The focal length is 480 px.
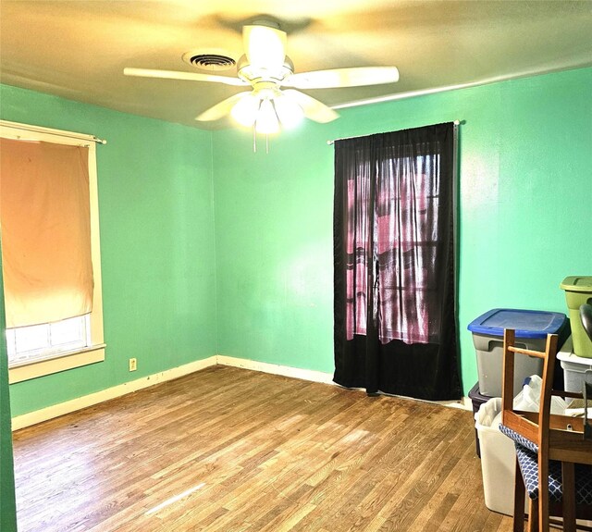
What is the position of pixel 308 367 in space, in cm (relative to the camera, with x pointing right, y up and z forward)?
(12, -95, 446)

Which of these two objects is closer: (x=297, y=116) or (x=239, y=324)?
(x=297, y=116)

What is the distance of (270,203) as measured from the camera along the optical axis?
4.58m

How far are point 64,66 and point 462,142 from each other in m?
2.78

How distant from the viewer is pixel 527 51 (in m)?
2.81

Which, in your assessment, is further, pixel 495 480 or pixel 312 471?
pixel 312 471

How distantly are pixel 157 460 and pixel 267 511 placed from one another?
2.95ft

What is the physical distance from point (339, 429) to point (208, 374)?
5.89 feet

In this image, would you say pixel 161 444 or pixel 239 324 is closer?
pixel 161 444

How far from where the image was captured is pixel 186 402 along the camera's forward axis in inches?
155

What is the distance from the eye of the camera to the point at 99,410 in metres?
3.75

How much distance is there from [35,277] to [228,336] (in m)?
2.05

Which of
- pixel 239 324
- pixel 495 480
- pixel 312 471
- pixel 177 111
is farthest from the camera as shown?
pixel 239 324

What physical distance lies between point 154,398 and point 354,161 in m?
2.60

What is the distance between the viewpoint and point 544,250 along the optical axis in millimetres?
3299

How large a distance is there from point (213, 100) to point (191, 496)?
280cm

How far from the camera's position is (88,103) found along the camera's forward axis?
3787 mm

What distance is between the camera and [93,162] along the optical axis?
386cm

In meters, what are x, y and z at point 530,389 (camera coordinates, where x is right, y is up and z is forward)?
(1.15, -0.61, 2.33)

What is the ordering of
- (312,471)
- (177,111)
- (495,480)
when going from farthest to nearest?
(177,111) > (312,471) > (495,480)

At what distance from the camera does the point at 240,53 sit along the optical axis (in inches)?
109

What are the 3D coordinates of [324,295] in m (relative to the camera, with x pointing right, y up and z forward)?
(0.26, -0.27, 4.32)

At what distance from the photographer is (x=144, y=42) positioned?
2.61 metres
